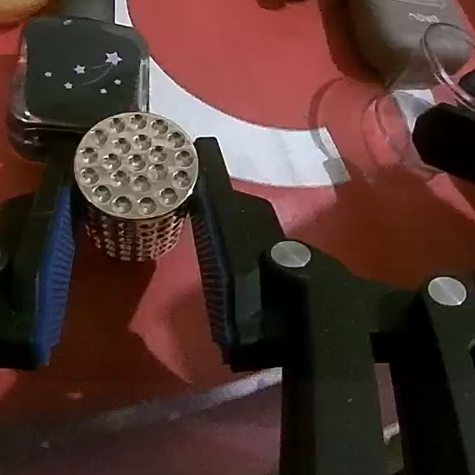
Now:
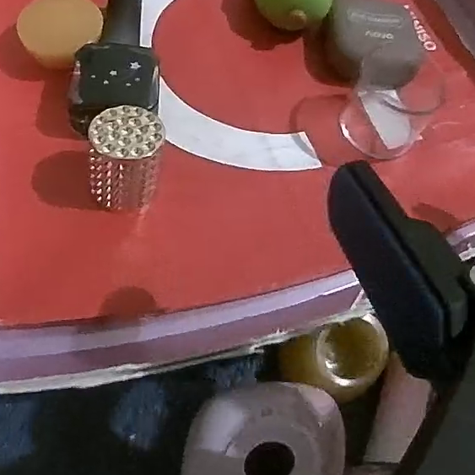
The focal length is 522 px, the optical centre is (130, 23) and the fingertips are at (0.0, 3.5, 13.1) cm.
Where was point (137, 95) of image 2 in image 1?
[119, 103]
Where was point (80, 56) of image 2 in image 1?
[29, 35]
